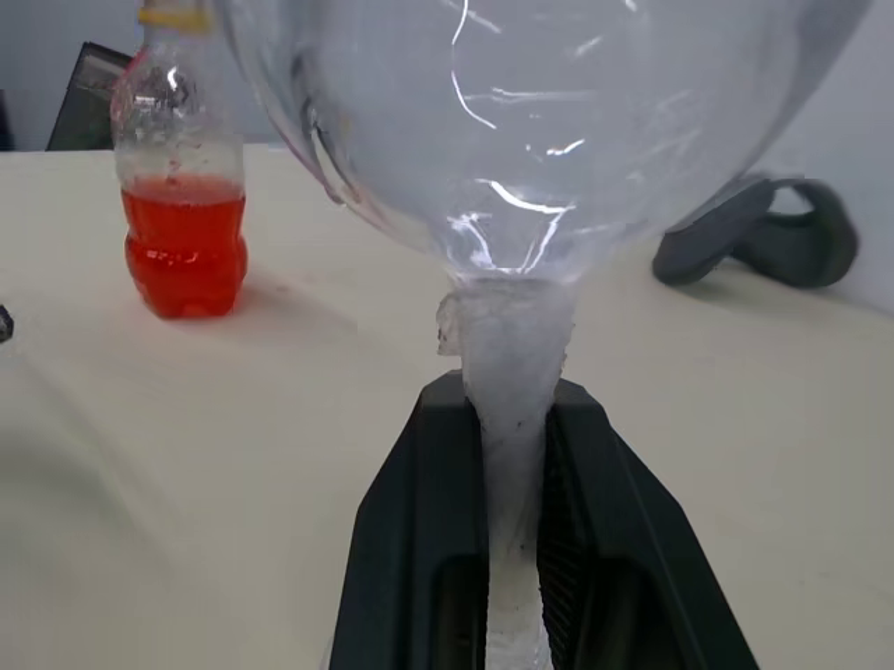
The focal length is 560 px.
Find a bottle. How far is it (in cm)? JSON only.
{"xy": [178, 147], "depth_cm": 26.9}
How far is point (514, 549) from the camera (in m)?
0.076
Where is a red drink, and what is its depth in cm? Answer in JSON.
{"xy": [185, 247], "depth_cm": 29.0}
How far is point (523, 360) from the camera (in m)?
0.074
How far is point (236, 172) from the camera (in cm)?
29.4
